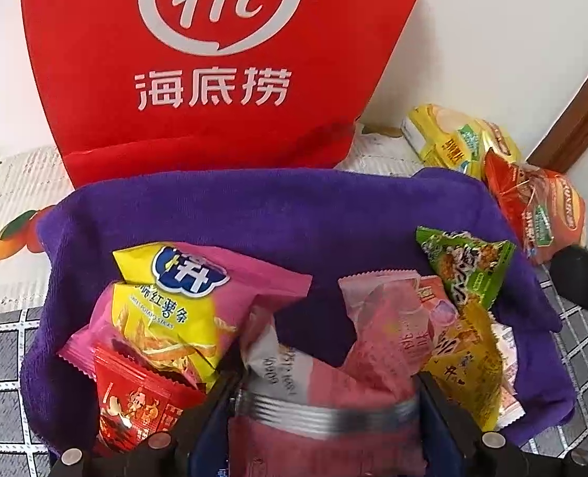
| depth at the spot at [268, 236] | 21.7 centimetres |
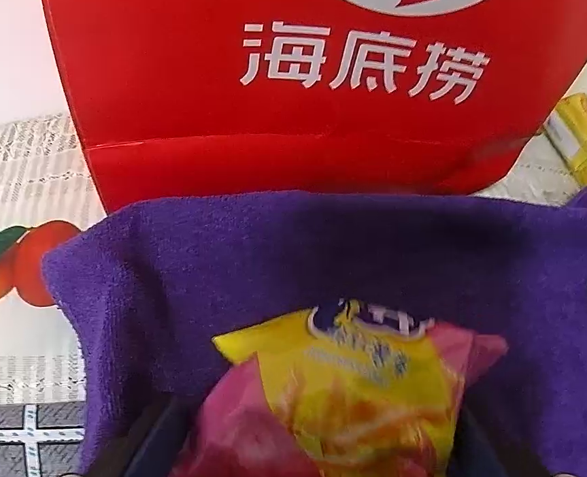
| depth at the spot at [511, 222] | 19.0 centimetres |
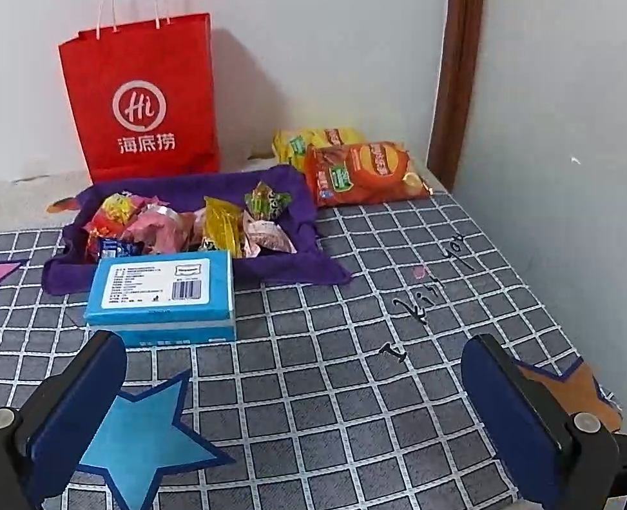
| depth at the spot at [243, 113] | 69.8 centimetres |
